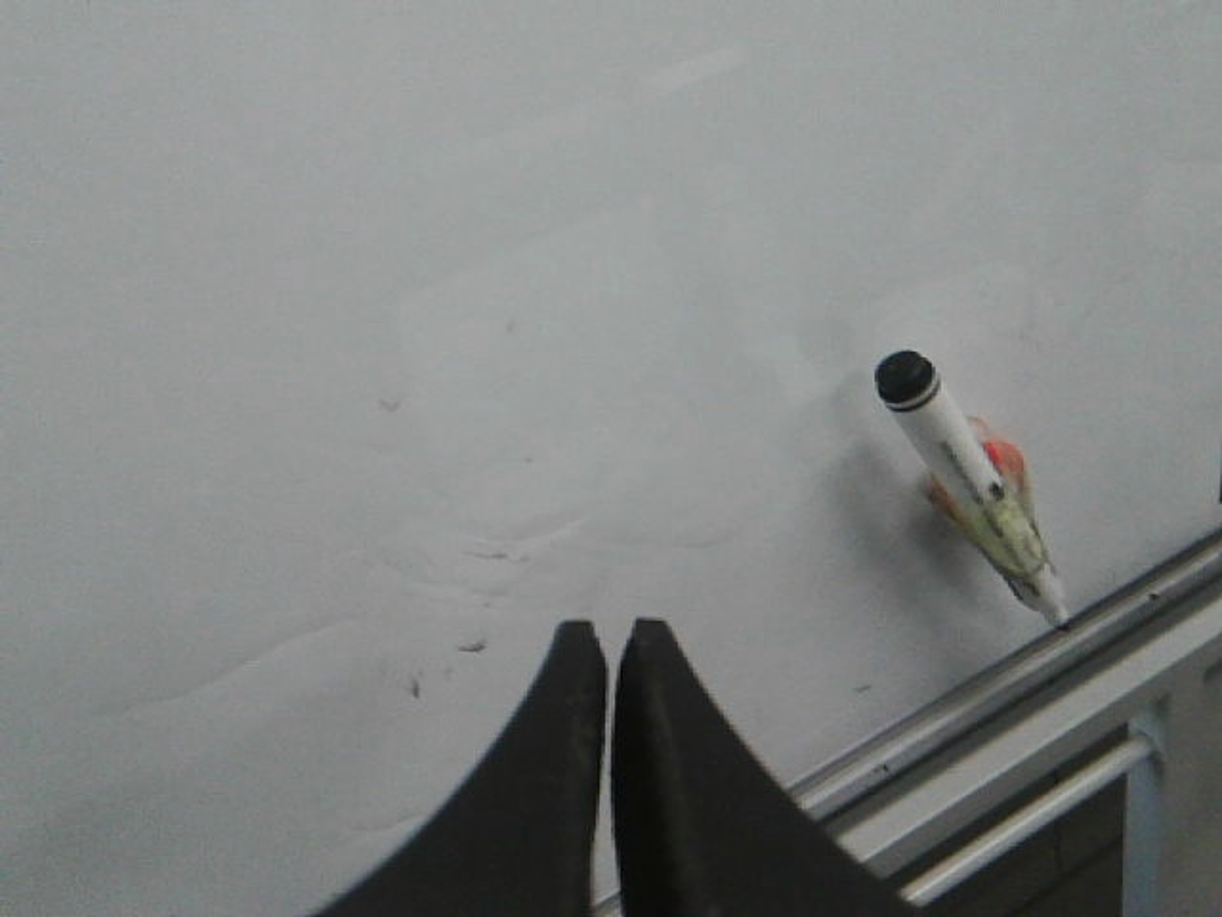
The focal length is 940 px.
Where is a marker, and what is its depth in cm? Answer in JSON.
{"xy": [990, 511], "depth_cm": 26.5}
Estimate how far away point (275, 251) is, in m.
0.189
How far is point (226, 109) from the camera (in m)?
0.177
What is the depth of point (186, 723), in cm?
21.8
